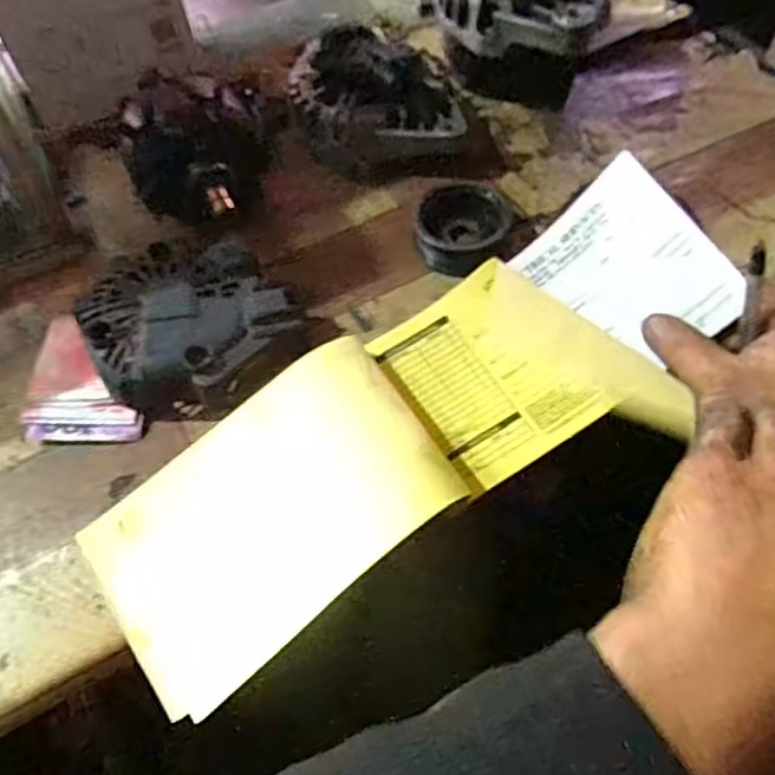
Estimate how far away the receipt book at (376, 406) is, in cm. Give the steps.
Edges: (125, 640), (724, 255)
True span ≈ 38.1 cm
Span in the image = √((724 - 125)² + (640 - 255)²) = 712 px
Focal length ≈ 700 px
Depth = focal length × true span / span in the image = 700 × 38.1 / 712 = 37.5 cm
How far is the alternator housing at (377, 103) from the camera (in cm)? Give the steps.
Edges: (288, 99), (461, 99)
True span ≈ 12.8 cm
Span in the image = 461 - 288 = 173 px
Depth = focal length × true span / span in the image = 700 × 12.8 / 173 = 51.8 cm
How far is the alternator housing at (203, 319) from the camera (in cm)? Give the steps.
Edges: (112, 397), (254, 255)
True span ≈ 11.9 cm
Span in the image = √((254 - 112)² + (397 - 255)²) = 201 px
Depth = focal length × true span / span in the image = 700 × 11.9 / 201 = 41.4 cm
